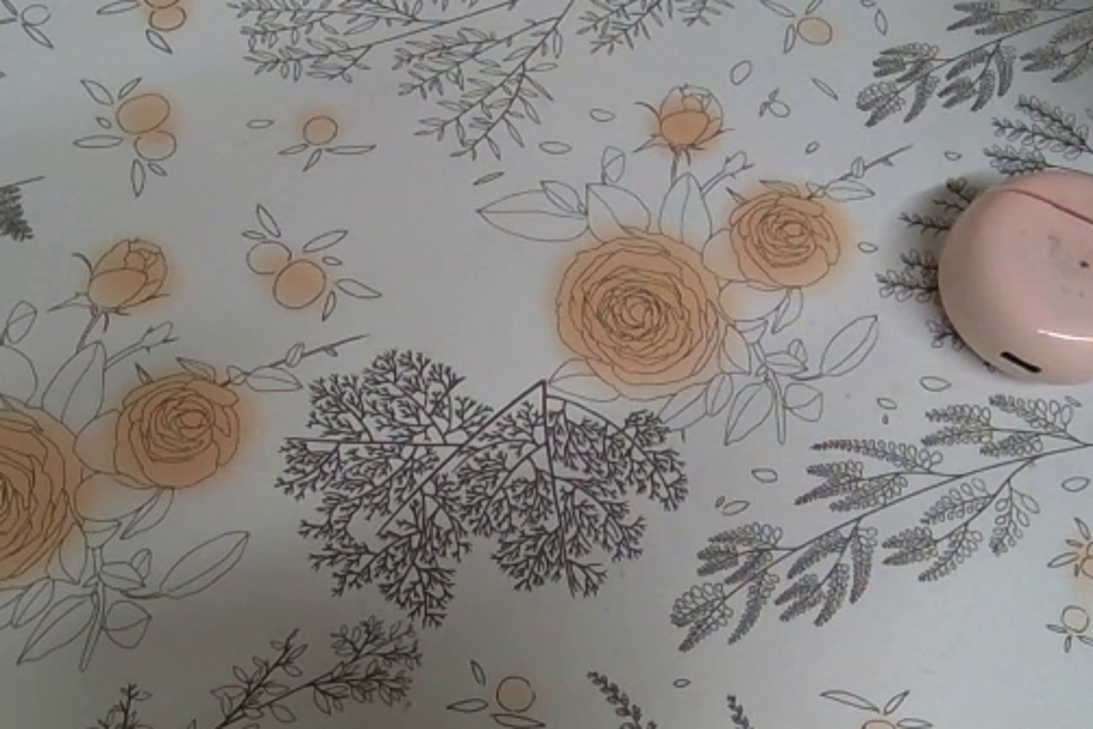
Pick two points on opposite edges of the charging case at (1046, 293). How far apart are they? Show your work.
Physical size: about 4.7 cm
Opposite edges: (1046, 173), (1046, 381)
Size in the image = 381 - 173 = 208 px
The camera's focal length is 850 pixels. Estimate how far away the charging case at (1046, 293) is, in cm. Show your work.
Depth = focal length * physical size / size in the image = 850 * 4.7 / 208 = 19.2 cm
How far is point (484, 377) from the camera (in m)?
0.19
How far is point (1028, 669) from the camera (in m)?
0.17
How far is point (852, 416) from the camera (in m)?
0.19
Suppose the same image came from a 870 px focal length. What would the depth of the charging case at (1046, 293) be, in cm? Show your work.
Depth = focal length * physical size / size in the image = 870 * 4.7 / 208 = 19.7 cm
